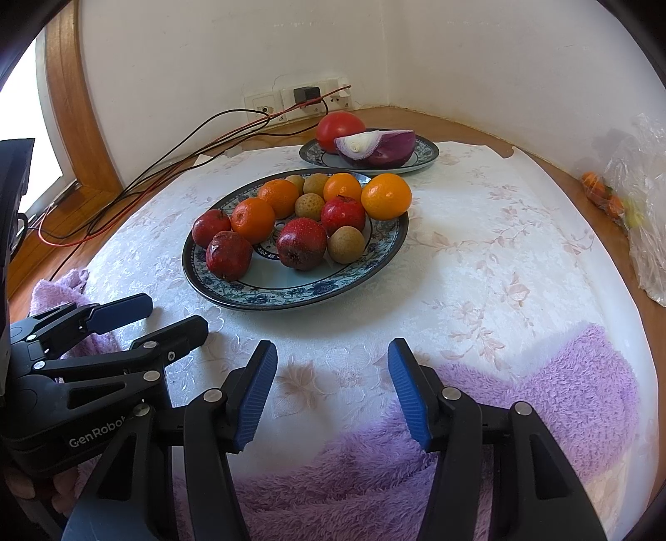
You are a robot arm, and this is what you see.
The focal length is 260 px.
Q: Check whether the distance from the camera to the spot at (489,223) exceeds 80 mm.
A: Yes.
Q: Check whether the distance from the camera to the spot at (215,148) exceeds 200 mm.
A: Yes.
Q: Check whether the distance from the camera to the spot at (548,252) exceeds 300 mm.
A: No.
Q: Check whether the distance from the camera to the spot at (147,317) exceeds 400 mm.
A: No.
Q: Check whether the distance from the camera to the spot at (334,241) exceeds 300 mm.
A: No.
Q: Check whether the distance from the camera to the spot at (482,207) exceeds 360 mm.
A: No.
